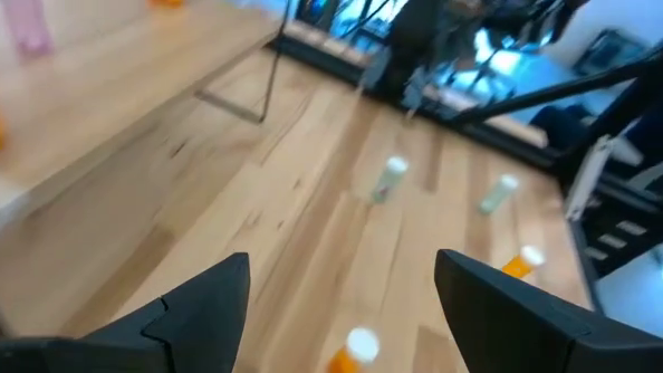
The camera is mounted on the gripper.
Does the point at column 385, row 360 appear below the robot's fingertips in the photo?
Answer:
yes
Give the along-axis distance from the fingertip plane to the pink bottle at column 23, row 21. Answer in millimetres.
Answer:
198 mm
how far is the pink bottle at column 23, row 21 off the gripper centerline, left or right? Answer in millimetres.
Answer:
left: 223 mm
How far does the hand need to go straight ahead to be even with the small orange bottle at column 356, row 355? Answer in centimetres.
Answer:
12.3 cm
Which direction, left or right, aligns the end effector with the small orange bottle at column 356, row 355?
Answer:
right
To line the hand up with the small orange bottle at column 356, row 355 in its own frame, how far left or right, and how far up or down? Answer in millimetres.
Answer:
right: 25 mm; down: 146 mm
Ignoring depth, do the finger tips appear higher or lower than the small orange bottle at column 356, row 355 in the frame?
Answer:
higher
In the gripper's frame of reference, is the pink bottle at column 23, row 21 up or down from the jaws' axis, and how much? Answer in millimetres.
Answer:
up: 92 mm
